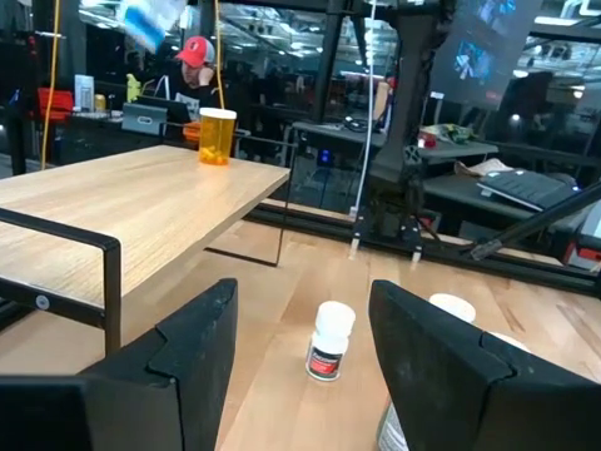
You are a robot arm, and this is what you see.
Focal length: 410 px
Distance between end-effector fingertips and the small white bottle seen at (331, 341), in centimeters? Around 27.3 cm to the small white bottle seen at (331, 341).
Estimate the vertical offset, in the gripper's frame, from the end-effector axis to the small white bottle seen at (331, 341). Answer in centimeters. The gripper's vertical error to the small white bottle seen at (331, 341), expressed in its own frame, is 16.4 cm down.
